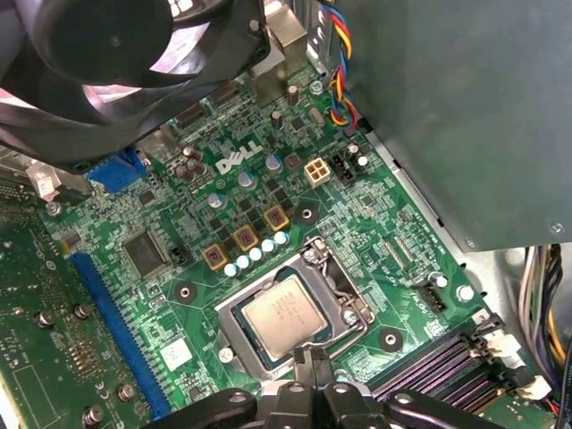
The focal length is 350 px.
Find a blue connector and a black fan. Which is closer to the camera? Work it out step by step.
Blue connector: pixel (121, 170), depth ≈ 18.0 cm
Black fan: pixel (64, 48), depth ≈ 9.2 cm
Comparison: 9.2 < 18.0
Answer: black fan
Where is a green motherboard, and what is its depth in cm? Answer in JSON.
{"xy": [281, 185], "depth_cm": 19.0}
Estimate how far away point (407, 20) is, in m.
0.12
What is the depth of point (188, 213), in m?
0.19
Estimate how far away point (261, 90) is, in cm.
18.2
